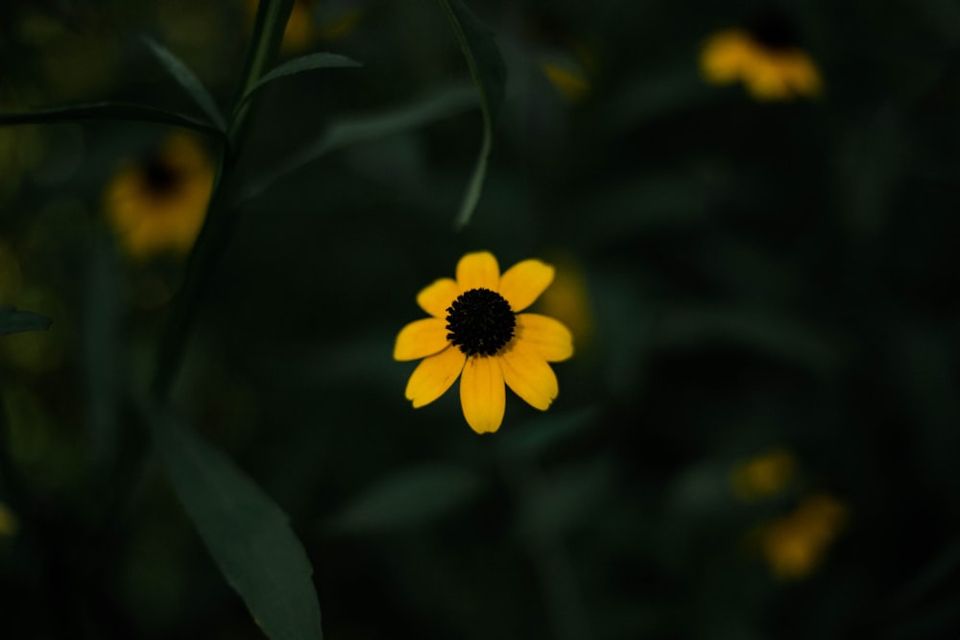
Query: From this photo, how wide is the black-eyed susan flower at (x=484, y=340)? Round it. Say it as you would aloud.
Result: Five centimetres.
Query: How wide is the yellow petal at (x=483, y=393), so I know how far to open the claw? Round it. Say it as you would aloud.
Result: One centimetre.
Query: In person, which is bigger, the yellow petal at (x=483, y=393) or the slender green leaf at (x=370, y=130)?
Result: The slender green leaf.
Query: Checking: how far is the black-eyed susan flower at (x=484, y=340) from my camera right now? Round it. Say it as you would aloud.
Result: Twenty-six centimetres.
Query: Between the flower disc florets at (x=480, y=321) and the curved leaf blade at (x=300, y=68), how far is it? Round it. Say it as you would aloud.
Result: Seven centimetres.
